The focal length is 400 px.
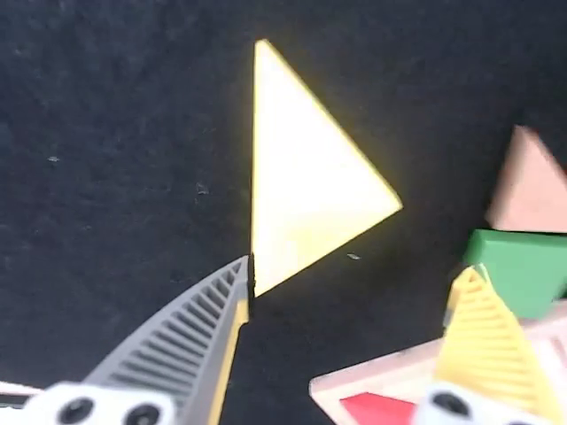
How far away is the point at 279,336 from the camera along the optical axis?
190 mm

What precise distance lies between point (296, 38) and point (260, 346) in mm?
139

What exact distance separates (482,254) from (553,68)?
6.5cm

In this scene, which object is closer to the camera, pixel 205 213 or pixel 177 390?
pixel 177 390

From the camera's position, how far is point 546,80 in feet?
0.41

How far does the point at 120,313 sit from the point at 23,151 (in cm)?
8.3

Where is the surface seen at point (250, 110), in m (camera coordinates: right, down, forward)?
(-0.011, -0.035, 0.136)

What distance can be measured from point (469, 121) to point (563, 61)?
31 mm

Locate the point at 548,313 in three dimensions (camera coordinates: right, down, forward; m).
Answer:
(0.110, 0.041, 0.166)

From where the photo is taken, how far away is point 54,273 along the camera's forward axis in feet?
0.58

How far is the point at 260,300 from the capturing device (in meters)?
0.18

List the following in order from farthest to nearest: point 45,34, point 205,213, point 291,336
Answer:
1. point 291,336
2. point 205,213
3. point 45,34

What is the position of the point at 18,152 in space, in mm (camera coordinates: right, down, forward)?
(-98, -23, 149)

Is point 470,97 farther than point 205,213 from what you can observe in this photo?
No

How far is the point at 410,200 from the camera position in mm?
150

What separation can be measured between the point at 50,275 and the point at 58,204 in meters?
0.04

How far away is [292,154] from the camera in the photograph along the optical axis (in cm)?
14.0

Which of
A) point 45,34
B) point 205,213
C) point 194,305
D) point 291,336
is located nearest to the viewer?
point 194,305

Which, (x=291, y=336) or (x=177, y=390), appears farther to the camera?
(x=291, y=336)

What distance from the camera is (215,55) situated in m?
0.13

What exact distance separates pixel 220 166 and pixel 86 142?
0.05m

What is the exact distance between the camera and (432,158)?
141mm

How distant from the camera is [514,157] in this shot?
0.14m
